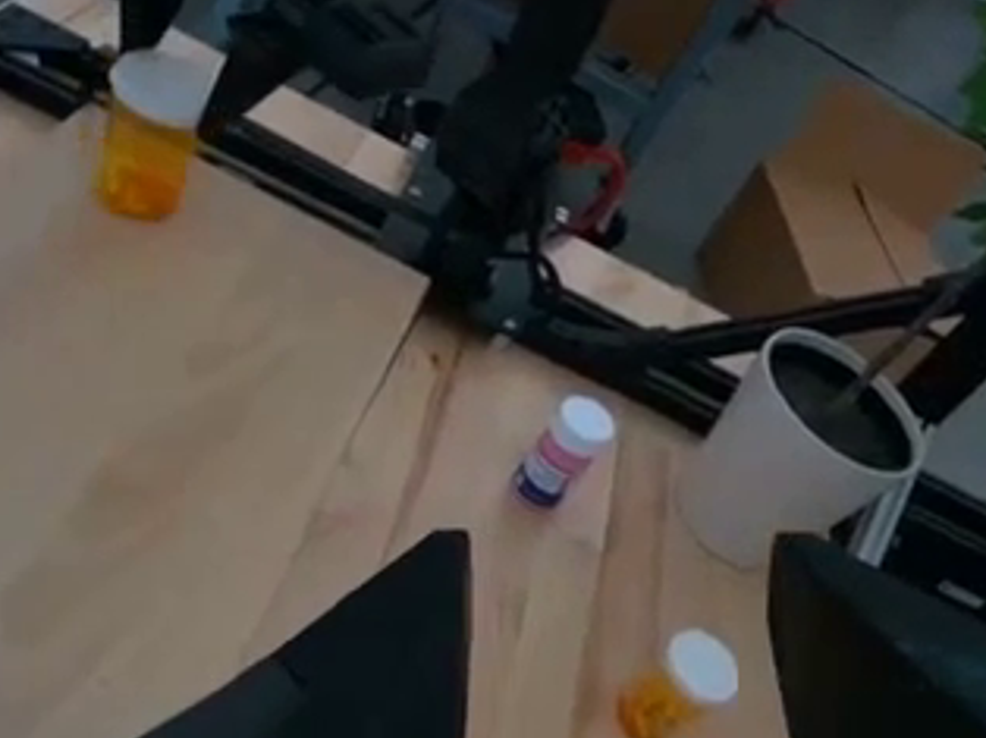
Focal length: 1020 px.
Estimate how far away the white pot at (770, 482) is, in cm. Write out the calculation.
Physical size ≈ 10.9 cm
Edges: (731, 398), (847, 514)
Size in pixels = √((847 - 731)² + (514 - 398)²) = 164 px
Depth = focal length · physical size / size in pixels = 1020 · 10.9 / 164 = 67.8 cm
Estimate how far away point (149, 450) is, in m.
0.394
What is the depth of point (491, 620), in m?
0.609
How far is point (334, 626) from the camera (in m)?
0.082
